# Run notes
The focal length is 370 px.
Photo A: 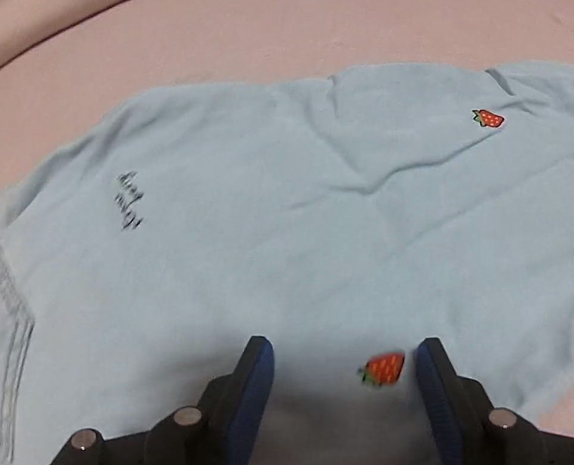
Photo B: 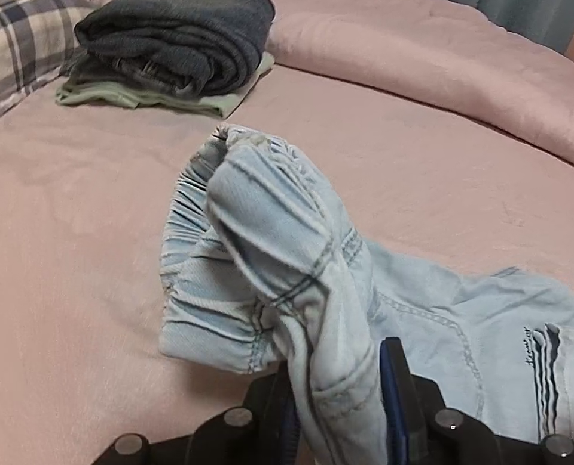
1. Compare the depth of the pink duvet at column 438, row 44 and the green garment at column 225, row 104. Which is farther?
the pink duvet
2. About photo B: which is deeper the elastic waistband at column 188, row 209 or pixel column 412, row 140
pixel column 412, row 140
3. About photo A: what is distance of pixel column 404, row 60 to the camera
about 24.5 cm
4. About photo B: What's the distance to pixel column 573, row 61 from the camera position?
about 97.8 cm
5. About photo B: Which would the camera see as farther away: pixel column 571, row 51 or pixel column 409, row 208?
pixel column 571, row 51
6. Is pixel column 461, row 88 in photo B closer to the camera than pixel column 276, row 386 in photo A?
no
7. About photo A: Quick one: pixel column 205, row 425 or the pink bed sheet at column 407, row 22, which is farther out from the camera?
the pink bed sheet at column 407, row 22
